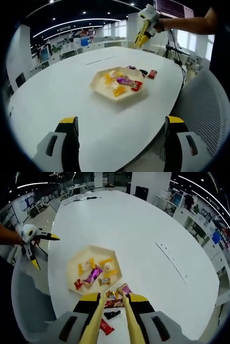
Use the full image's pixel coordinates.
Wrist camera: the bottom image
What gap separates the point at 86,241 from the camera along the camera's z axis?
0.397 metres

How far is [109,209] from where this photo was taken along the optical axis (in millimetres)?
637

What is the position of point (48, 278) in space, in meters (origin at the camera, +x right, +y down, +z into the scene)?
(-0.310, 0.093, 0.275)

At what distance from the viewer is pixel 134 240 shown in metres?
0.414

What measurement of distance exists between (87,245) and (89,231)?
155mm

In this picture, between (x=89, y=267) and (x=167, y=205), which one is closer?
(x=89, y=267)

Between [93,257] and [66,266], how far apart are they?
0.134m

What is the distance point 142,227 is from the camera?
492 millimetres

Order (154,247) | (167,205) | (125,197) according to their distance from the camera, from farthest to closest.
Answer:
1. (167,205)
2. (125,197)
3. (154,247)

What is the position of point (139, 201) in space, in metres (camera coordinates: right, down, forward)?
(0.334, -0.769, 0.875)

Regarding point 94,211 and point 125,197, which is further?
point 125,197

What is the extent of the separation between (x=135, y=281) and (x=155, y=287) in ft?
0.294

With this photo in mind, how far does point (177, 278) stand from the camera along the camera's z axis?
0.972ft

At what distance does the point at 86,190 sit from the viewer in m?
3.542

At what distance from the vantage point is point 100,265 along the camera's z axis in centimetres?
30.4

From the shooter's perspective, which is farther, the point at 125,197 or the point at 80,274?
the point at 125,197

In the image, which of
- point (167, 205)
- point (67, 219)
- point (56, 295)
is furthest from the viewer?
point (167, 205)

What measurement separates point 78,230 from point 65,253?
0.182 m

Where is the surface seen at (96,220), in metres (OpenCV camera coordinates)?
(-0.125, -0.255, 0.510)

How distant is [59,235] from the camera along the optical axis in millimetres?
426

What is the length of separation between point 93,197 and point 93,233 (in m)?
0.845

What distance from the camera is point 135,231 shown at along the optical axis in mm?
458

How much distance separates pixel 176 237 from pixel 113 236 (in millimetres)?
476
